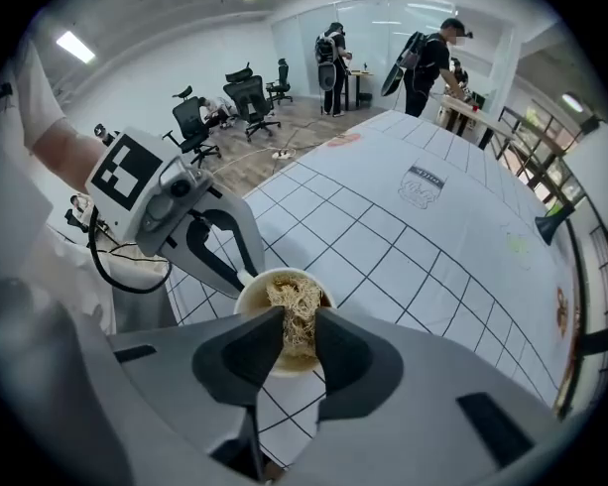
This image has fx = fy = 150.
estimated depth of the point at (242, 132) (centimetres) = 257.0
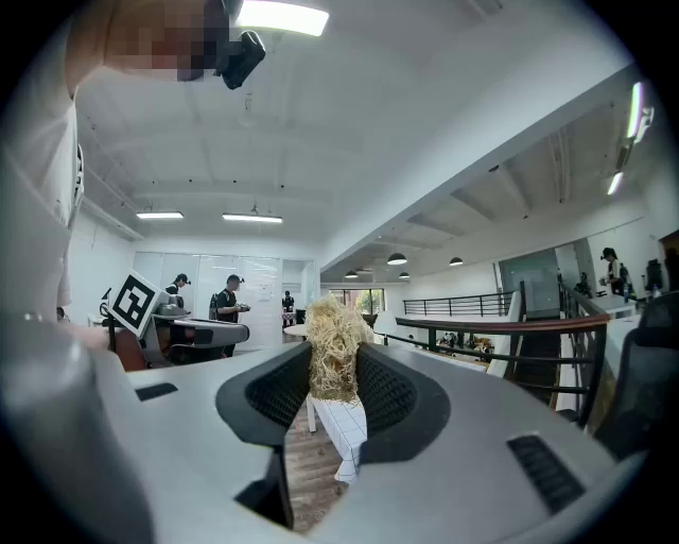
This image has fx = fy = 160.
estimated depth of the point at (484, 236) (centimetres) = 434.0
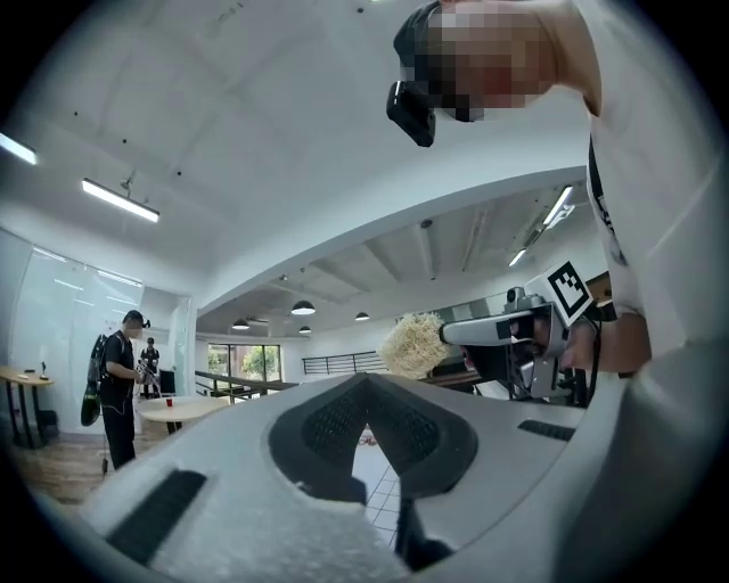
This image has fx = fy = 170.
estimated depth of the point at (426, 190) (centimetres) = 117.8
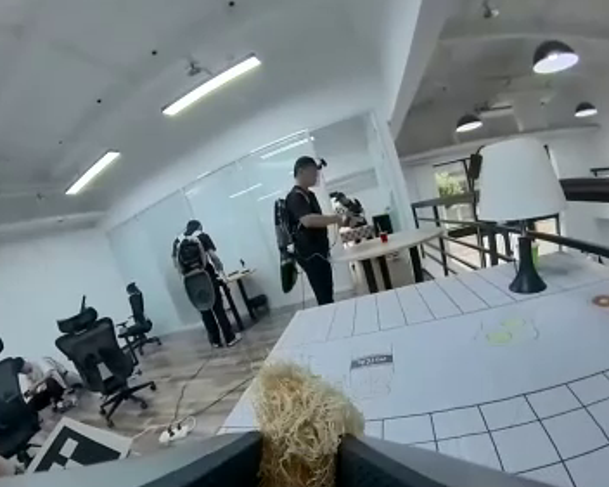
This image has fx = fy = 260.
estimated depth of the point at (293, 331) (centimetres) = 77.8
